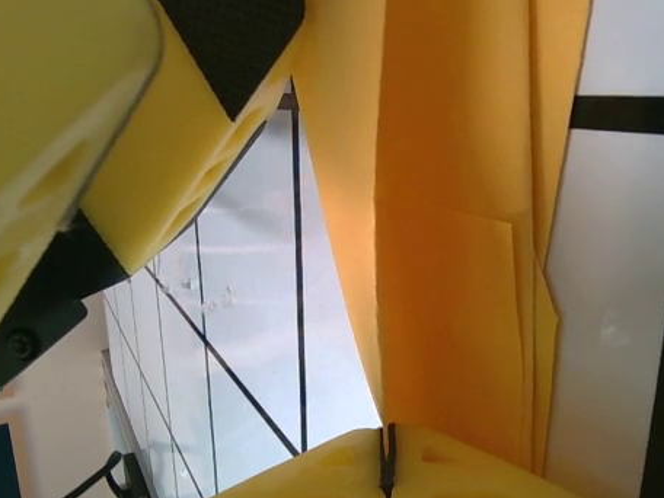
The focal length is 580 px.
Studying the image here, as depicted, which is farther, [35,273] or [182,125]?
[35,273]

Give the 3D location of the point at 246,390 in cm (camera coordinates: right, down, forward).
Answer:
(-3.0, 5.0, 20.7)

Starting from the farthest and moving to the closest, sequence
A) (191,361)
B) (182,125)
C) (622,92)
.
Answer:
(191,361)
(182,125)
(622,92)

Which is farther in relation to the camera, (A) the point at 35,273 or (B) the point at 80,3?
(A) the point at 35,273

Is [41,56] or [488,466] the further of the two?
[488,466]

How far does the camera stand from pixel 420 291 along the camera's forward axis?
0.09 metres

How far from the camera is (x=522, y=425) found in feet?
0.26

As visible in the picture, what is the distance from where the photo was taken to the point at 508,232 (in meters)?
0.08

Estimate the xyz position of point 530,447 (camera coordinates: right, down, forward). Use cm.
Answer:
(2.8, 2.8, 8.0)

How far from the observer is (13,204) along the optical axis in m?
0.04

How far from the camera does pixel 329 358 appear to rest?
0.14 m

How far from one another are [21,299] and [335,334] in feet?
0.21

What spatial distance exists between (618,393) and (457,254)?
0.03 m

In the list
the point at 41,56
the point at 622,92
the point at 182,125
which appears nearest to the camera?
the point at 41,56

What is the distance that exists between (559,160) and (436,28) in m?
0.03

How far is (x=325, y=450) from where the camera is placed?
0.268 ft

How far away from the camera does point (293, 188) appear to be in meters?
0.15

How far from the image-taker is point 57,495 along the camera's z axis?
77.5 centimetres

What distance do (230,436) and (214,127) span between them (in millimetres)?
175

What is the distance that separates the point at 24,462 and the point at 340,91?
2.667 ft

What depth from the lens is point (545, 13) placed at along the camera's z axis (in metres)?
0.07

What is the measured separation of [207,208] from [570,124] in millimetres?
168

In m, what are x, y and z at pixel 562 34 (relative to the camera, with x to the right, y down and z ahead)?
(0.028, -0.026, 0.067)
